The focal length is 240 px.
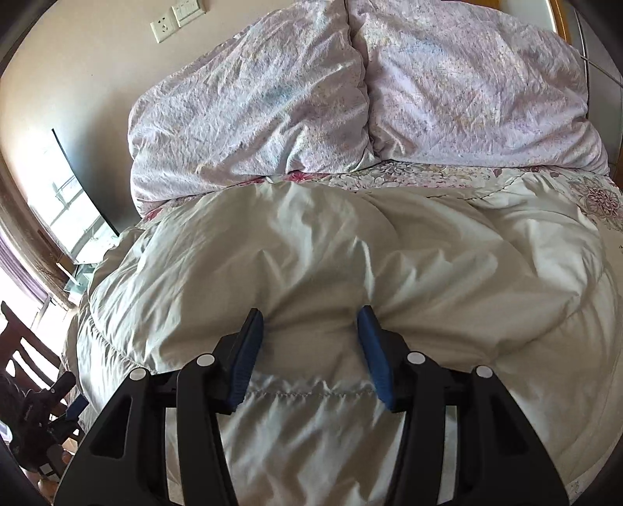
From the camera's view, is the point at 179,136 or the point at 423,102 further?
the point at 179,136

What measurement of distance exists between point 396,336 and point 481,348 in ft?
0.158

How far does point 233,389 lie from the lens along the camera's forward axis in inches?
2.61

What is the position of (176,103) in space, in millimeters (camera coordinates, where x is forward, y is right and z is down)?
(385, -291, -325)

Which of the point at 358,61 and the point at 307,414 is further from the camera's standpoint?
the point at 358,61

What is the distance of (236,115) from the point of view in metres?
0.373

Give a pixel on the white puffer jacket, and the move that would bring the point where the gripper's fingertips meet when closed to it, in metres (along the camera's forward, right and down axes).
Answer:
(351, 253), offset (-0.004, 0.020, -0.036)

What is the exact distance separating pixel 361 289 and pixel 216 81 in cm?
46.7

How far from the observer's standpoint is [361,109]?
334 mm

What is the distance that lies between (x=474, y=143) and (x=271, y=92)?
0.346 meters

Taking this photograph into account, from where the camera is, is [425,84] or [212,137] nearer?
[425,84]

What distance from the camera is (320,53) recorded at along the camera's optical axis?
0.288m

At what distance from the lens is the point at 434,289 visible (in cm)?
10.9

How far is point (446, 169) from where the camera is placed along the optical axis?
309mm

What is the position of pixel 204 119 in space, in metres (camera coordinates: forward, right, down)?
(0.403, -0.219, -0.276)

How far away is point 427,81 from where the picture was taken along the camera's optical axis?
0.269m

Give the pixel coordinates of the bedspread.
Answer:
[576,187]

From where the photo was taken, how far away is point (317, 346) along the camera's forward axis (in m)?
0.105

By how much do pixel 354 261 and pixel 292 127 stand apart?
1.010ft
